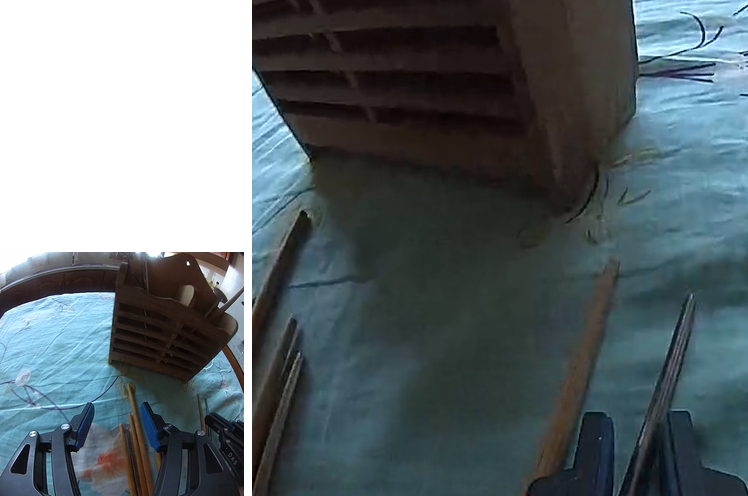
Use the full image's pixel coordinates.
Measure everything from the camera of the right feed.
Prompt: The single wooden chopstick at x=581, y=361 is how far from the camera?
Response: Approximately 14 cm

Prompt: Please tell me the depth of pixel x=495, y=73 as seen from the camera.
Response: Approximately 15 cm

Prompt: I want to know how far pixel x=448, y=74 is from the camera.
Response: Approximately 16 cm

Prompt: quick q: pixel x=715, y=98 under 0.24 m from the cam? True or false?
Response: True

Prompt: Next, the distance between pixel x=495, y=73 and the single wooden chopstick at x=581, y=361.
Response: Approximately 8 cm

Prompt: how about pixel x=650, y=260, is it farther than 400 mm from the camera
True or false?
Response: False

